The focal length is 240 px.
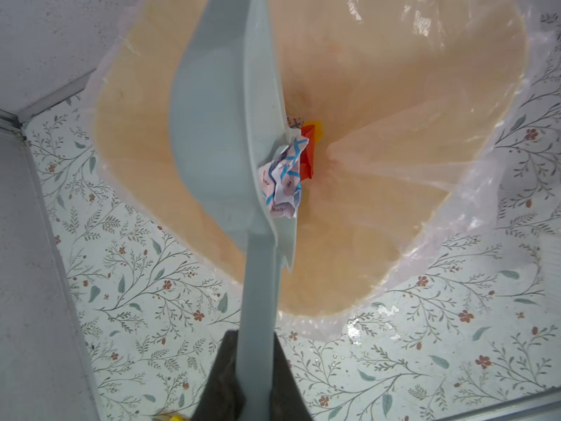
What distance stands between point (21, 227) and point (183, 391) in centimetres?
44.2

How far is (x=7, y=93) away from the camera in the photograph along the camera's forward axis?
39.3cm

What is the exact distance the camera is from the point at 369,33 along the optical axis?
0.600 ft

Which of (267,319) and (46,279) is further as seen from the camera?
(46,279)

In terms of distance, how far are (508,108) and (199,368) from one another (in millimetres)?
476

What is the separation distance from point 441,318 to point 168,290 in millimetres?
441

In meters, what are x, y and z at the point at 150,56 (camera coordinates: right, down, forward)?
(-0.100, -0.111, 0.169)

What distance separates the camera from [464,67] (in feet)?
0.493

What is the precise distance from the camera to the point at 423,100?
0.536ft

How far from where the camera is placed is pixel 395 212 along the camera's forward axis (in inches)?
5.38

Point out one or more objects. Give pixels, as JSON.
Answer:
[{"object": "white-blue scrap", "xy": [284, 178]}, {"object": "dustpan", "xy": [210, 127]}, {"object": "bin", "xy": [388, 109]}, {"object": "red scrap", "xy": [308, 153]}]

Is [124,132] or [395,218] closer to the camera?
[395,218]

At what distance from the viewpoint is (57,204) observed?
1.344 feet

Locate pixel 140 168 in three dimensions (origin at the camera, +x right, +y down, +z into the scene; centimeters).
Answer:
(-10.2, -2.8, 16.0)

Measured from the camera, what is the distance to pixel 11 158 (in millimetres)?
433

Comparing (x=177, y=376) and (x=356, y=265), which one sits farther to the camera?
(x=177, y=376)

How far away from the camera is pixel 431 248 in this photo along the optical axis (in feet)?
0.442

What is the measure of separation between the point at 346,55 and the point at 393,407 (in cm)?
45.8
